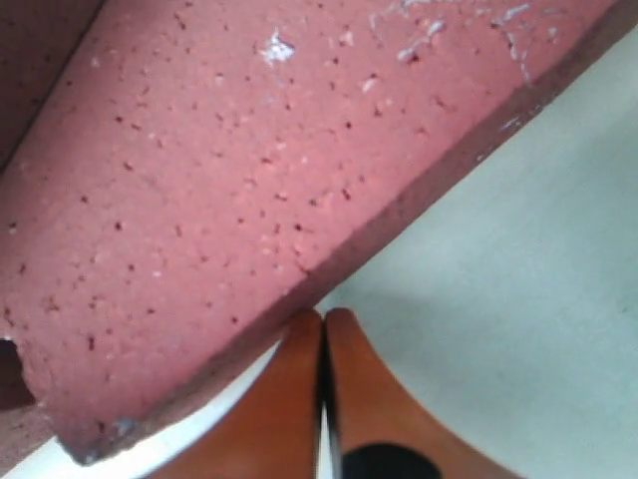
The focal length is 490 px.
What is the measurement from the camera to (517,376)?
0.419 feet

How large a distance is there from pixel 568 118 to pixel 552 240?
0.117ft

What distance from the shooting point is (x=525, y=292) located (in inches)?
5.18

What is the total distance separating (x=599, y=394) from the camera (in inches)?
4.90

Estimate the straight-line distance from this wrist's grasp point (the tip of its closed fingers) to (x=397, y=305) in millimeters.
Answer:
26

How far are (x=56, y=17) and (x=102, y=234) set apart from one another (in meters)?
0.045

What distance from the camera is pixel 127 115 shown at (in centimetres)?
9.6

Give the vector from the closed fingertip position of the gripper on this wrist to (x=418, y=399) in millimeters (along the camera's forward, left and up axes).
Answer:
(10, -25, -16)

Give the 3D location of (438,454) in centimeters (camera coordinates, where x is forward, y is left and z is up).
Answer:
(6.3, -1.5, -3.0)

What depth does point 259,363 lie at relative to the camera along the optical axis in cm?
13.4

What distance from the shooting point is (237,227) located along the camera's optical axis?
0.090m

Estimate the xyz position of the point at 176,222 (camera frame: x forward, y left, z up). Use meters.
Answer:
(0.092, 0.026, -0.001)

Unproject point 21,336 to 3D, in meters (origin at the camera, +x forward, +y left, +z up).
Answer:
(0.092, 0.055, -0.022)

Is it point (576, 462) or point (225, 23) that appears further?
point (576, 462)

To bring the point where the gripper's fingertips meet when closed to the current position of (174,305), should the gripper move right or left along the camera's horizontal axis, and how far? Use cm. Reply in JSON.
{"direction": "left", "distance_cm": 2.8}

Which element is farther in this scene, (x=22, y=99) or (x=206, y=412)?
(x=206, y=412)

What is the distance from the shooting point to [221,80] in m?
0.095

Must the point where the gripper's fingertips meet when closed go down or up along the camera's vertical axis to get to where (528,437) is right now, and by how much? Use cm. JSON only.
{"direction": "down", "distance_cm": 2.3}

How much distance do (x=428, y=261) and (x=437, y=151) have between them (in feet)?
0.180

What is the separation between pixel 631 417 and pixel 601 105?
83 millimetres

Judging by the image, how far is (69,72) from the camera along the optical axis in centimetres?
10.0

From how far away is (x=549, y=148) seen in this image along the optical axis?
13.9cm

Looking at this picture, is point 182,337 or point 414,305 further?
point 414,305

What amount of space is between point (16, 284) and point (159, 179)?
3.3 centimetres
